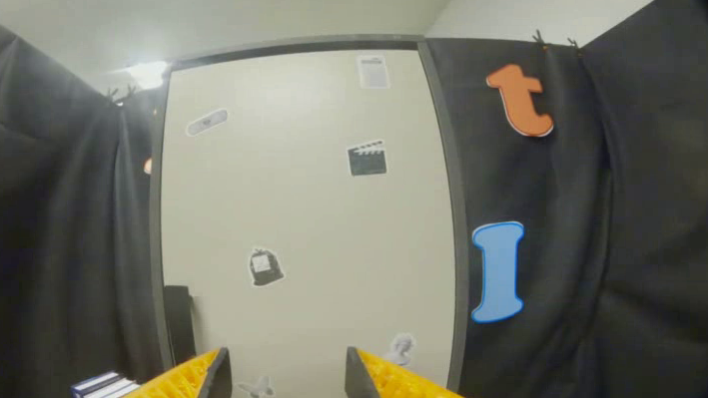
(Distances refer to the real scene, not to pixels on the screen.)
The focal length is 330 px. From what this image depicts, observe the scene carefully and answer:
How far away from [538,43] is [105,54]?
2681 mm

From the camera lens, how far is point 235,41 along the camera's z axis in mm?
2033

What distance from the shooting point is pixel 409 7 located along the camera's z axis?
74.03 inches

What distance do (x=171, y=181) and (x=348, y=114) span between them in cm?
23.2

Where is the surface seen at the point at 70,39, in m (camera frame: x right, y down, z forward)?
(-1.880, -1.383, 1.356)

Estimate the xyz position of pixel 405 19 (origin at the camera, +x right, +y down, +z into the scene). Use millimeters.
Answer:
(434, -1489, 2024)

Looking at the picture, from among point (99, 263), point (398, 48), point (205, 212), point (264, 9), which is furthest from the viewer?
point (264, 9)

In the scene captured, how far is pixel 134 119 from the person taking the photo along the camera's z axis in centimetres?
97.7

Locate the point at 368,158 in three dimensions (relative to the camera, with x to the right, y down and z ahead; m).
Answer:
(0.018, -0.054, 0.374)

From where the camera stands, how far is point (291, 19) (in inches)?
74.55

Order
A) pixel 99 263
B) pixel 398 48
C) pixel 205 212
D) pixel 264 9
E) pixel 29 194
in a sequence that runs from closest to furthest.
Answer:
pixel 205 212
pixel 398 48
pixel 29 194
pixel 99 263
pixel 264 9

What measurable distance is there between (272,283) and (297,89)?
27.0 centimetres

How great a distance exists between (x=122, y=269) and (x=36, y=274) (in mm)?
319

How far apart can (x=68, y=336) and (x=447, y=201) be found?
95.8 cm

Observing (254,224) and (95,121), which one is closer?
(254,224)

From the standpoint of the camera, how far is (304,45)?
40.5 cm

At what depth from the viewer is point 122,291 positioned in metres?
0.786

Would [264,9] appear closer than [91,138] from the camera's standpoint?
No

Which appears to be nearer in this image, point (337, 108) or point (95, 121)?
point (337, 108)

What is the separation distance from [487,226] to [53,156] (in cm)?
121.5

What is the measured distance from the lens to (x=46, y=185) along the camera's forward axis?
1.911ft

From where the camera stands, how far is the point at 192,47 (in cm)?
198.1

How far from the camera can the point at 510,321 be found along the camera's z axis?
782mm
